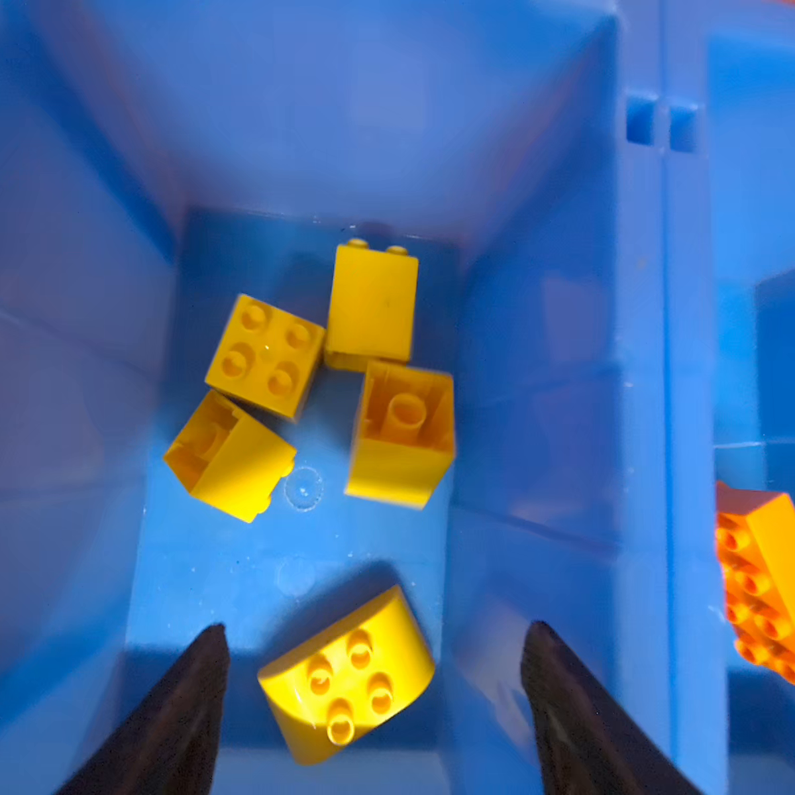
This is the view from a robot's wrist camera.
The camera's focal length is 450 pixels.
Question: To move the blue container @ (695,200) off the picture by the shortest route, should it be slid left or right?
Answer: right

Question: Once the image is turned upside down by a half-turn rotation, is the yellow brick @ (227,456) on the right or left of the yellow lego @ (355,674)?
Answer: right

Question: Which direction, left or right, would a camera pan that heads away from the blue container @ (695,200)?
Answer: left

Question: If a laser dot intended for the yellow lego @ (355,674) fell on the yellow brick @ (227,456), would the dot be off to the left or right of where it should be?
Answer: left

